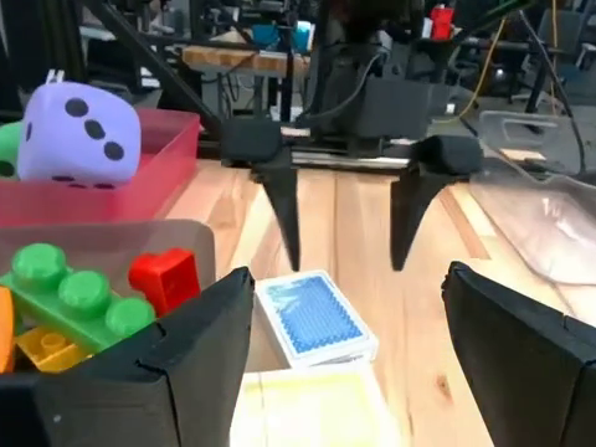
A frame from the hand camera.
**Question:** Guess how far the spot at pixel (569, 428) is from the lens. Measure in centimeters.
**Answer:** 6.0 centimeters

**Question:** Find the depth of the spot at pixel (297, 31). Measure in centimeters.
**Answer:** 159.5 centimeters

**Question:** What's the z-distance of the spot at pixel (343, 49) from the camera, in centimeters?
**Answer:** 27.0 centimeters

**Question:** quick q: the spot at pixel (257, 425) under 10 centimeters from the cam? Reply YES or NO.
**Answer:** NO

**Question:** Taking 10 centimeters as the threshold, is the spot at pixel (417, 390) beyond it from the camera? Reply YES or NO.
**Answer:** YES

